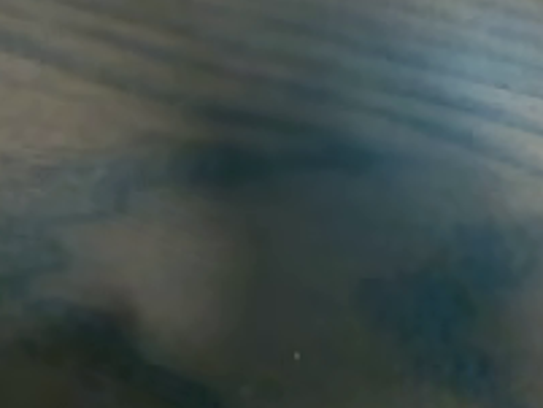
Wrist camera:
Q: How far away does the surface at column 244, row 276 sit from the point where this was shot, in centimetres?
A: 18.6 centimeters.
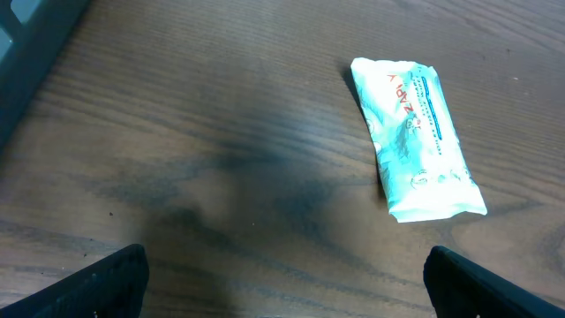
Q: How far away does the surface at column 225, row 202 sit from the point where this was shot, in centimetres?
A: 18.0 centimeters.
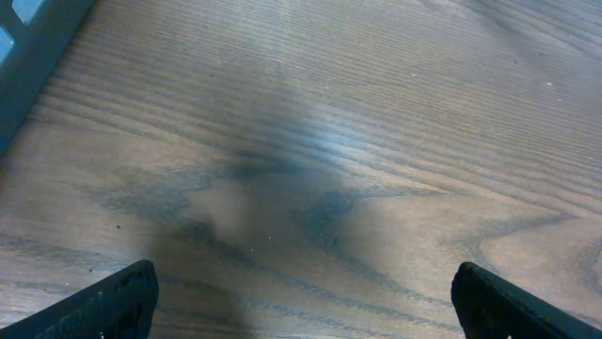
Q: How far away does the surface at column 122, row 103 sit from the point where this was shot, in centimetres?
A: 18.4 centimeters.
